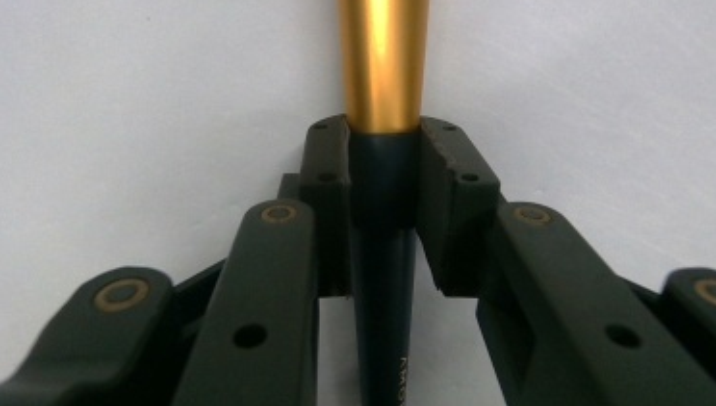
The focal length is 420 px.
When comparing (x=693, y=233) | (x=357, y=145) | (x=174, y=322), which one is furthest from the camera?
(x=693, y=233)

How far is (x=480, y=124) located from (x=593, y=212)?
40mm

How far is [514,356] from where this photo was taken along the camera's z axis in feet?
0.229

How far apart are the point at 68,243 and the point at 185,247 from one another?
0.095 feet

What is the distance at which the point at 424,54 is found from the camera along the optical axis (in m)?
0.095

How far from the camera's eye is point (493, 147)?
0.349 ft

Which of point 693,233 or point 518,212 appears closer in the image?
point 518,212

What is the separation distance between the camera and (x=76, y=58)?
0.097 metres

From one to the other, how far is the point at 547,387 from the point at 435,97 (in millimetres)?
69

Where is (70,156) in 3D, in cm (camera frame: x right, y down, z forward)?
(-7.0, -1.1, 10.1)

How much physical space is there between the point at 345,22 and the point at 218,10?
0.033 m

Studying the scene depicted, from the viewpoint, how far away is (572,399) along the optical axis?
5.1 centimetres

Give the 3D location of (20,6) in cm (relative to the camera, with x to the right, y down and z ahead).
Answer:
(-7.7, -4.5, 9.4)

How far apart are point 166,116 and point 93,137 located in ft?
0.061

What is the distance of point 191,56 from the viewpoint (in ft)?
0.322

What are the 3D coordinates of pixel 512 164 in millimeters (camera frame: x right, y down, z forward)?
(40, -10, 108)

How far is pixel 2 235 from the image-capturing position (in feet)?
0.338

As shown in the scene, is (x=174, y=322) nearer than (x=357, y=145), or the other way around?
(x=174, y=322)

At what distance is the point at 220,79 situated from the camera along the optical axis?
0.327 feet

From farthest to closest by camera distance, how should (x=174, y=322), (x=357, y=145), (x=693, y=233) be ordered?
1. (x=693, y=233)
2. (x=357, y=145)
3. (x=174, y=322)

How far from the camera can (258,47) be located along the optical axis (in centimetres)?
9.9

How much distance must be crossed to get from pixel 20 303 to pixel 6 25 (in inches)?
2.66

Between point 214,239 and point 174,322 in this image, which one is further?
point 214,239
